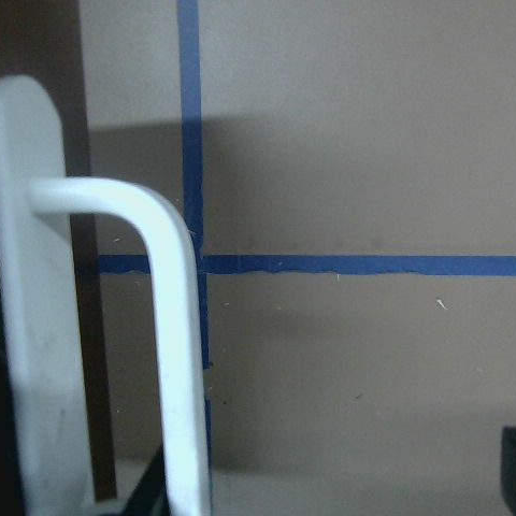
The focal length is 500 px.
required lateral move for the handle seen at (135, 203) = left
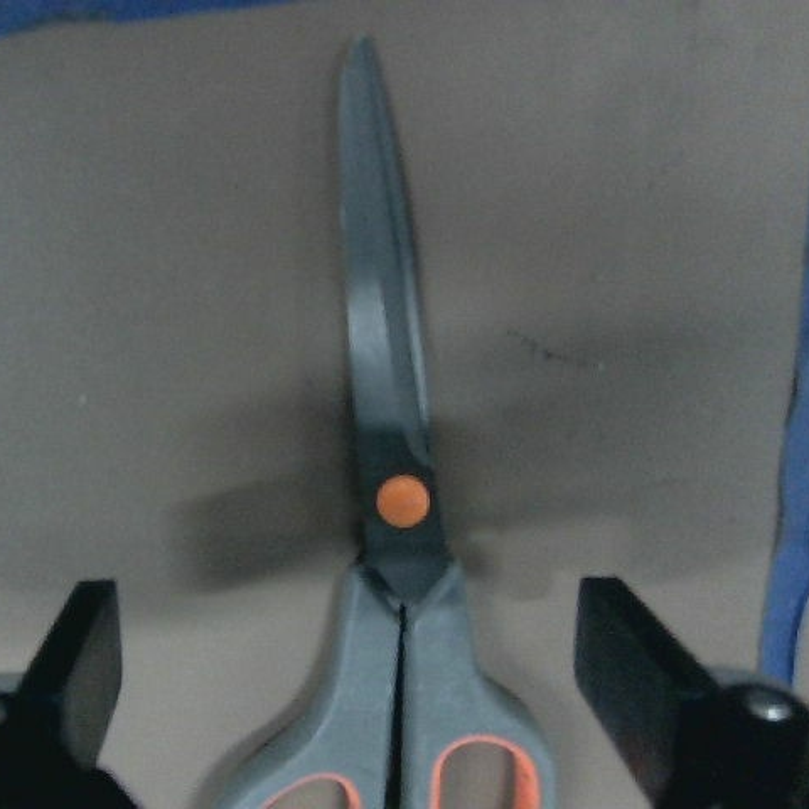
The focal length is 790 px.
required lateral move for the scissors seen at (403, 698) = right
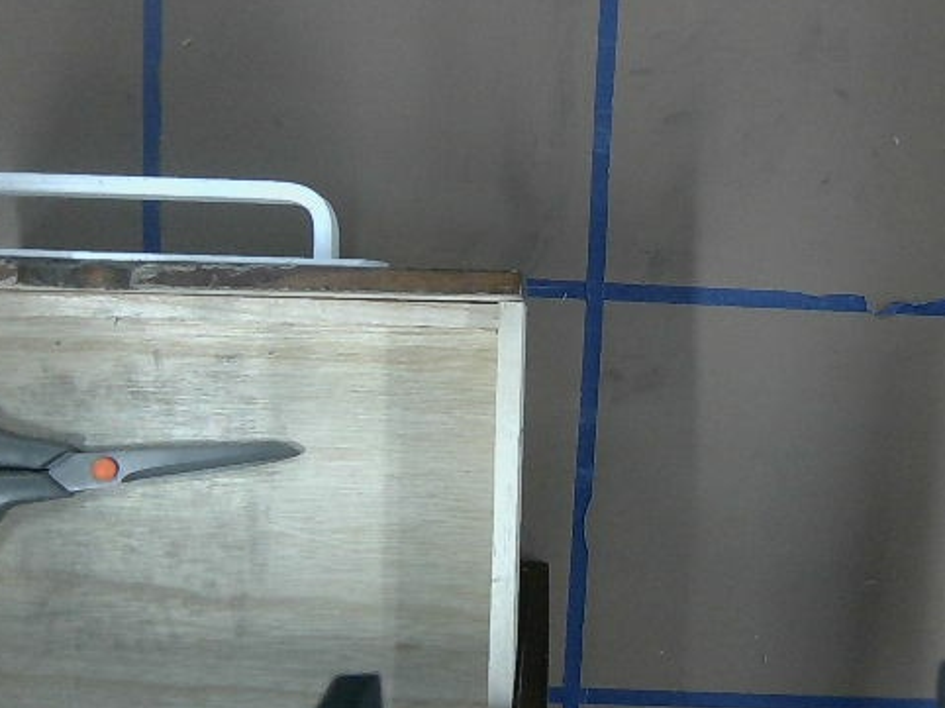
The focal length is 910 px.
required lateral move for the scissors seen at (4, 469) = left
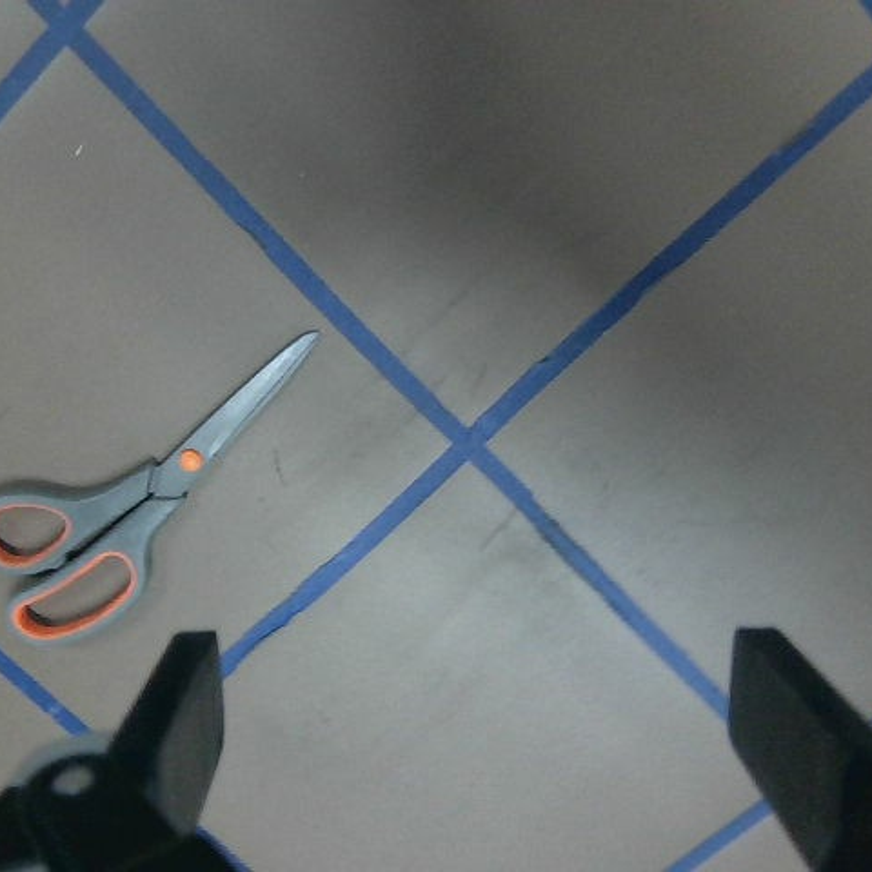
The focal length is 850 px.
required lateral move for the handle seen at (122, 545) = left
